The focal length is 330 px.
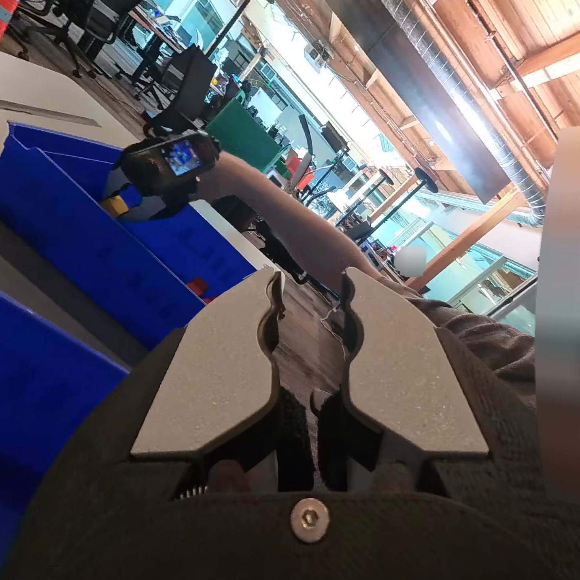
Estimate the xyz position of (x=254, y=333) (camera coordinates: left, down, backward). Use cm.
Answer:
(1.0, 1.3, -9.3)

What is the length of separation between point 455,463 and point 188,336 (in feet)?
0.234

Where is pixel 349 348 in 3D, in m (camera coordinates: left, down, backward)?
(-0.020, 0.019, -0.105)

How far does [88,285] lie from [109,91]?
4306 millimetres

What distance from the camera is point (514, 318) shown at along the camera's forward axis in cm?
415.6

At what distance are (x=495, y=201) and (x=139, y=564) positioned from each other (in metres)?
5.761

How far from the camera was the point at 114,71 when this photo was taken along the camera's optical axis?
4.538 metres

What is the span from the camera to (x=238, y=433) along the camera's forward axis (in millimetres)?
66

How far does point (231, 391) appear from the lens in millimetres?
75

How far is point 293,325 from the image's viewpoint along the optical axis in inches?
110.14

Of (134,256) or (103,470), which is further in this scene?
(134,256)

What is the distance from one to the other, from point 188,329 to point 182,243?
49.4 centimetres

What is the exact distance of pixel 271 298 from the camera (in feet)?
0.353

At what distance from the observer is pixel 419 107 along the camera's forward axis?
4.019m

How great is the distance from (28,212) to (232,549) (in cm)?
44.0

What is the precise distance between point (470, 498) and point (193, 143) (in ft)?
1.430

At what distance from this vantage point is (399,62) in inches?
151.30

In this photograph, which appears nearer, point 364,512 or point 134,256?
point 364,512

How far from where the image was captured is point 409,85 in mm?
3937

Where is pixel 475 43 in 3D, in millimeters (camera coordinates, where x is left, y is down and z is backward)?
(-2041, -2686, -3488)
